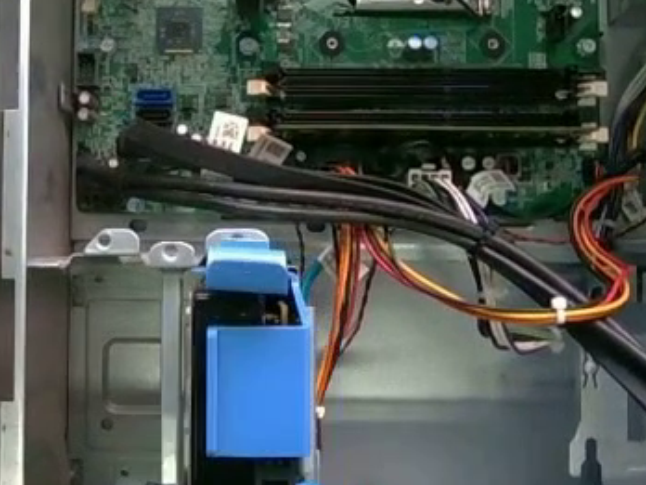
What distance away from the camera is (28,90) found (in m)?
0.187

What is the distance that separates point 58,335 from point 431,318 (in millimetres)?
176

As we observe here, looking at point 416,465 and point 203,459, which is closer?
point 203,459

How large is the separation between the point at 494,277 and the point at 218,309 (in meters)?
0.182

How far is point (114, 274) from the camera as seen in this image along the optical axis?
13.50 inches

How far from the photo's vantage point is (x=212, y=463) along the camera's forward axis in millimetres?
140

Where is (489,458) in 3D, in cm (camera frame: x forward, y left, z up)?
(36.5, -7.8, -10.2)

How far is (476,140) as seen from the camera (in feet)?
1.086

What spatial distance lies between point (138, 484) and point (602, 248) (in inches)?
9.27

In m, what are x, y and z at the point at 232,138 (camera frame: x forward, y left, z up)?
(0.270, 0.034, 0.039)

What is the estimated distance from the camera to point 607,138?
35.1cm

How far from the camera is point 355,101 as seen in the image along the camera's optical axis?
33.6cm

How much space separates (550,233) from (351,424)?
0.128 m

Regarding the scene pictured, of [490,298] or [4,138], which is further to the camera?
[490,298]

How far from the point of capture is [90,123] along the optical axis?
0.326 metres

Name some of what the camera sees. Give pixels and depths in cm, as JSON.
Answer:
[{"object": "disk", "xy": [249, 389], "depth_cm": 13.1}]

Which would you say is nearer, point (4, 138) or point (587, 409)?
point (4, 138)

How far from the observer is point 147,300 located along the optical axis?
34.5cm
